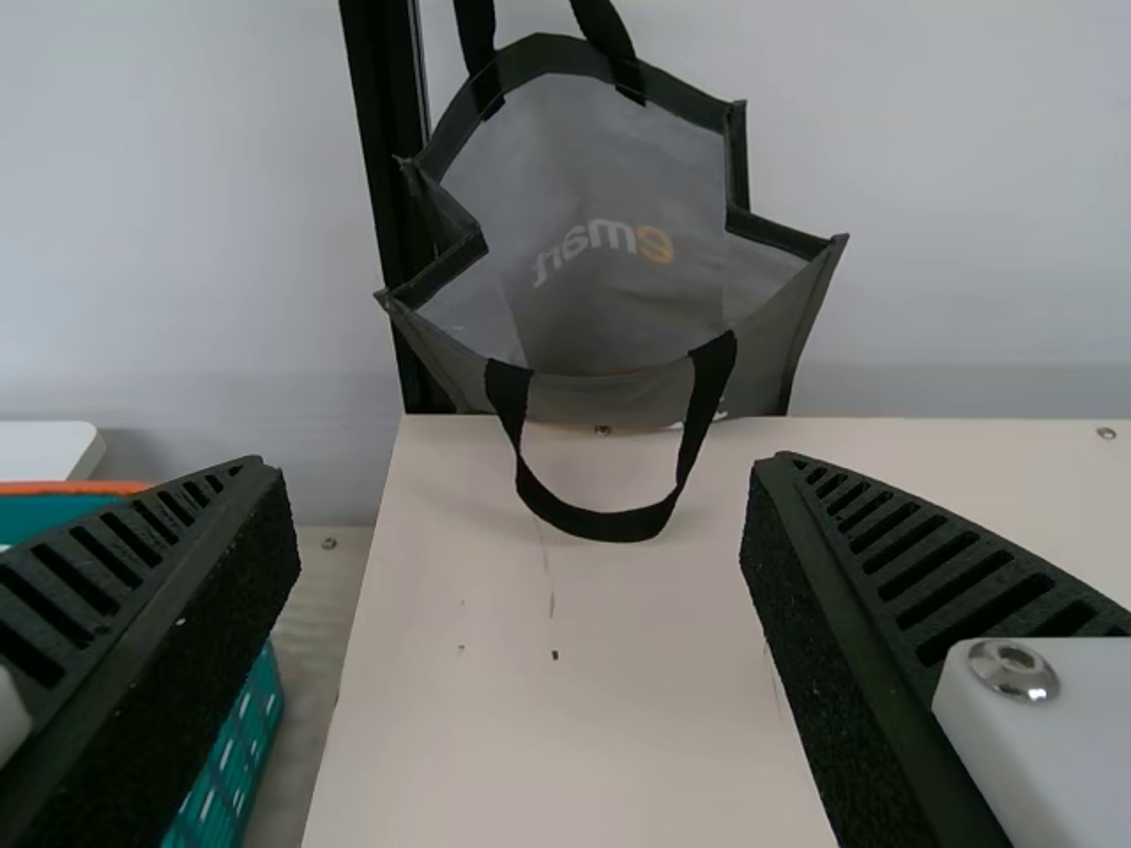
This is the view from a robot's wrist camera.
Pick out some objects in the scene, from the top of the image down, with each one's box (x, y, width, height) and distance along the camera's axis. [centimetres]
gray tote bag: [376, 0, 470, 542]; 65.1 cm
white plastic object: [0, 420, 106, 62]; 71.3 cm
teal plastic basket: [0, 493, 285, 355]; 40.2 cm
white plastic object: [933, 638, 198, 210]; 5.5 cm

